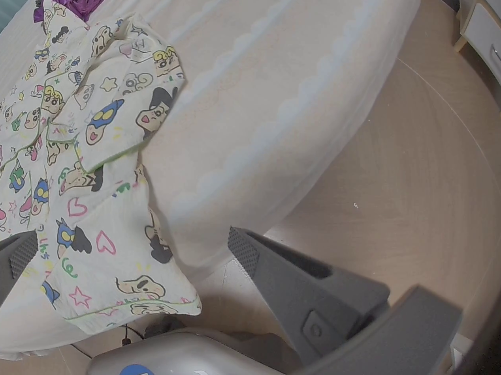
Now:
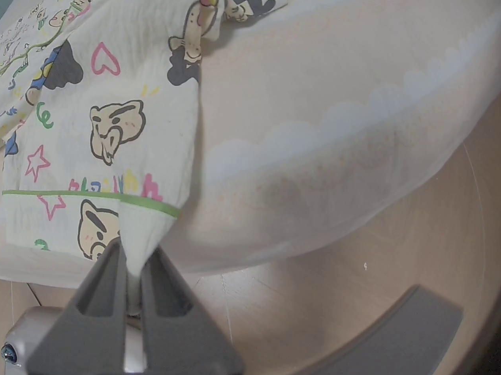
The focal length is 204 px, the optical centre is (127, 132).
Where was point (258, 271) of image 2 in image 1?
hidden
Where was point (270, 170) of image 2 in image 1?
[204, 201]
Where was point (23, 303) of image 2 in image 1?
[79, 362]
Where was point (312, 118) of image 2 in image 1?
[217, 165]
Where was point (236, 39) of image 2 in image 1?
[164, 126]
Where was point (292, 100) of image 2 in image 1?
[204, 159]
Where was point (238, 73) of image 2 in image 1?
[170, 151]
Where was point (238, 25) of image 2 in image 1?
[163, 115]
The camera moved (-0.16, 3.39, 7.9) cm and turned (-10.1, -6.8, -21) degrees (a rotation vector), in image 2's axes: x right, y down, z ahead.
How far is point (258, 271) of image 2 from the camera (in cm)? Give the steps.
Match in image 1: hidden, so can't triangulate
Depth by eye ≈ 34.1 cm
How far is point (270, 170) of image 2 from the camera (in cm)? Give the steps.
Match in image 1: (204, 201)
Lens distortion: too large to triangulate
Depth by eye ≈ 7.7 cm
